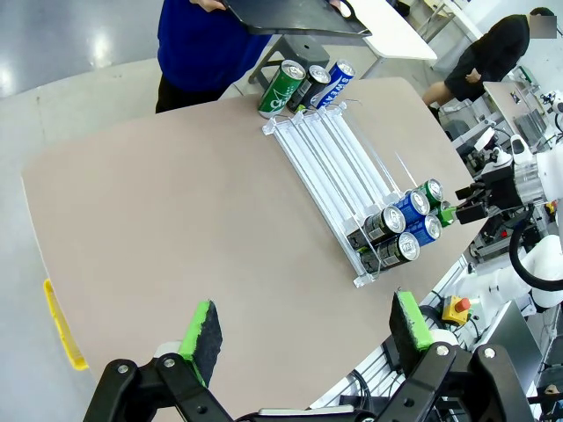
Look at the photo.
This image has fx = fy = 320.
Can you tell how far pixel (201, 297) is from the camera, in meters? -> 0.476 meters.
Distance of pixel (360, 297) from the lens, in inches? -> 23.6 inches.
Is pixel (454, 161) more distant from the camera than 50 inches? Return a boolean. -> False
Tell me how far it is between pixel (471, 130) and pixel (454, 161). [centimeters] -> 129.3 centimeters.
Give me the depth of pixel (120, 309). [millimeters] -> 414 millimeters.
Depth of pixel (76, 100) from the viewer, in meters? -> 1.388 meters.
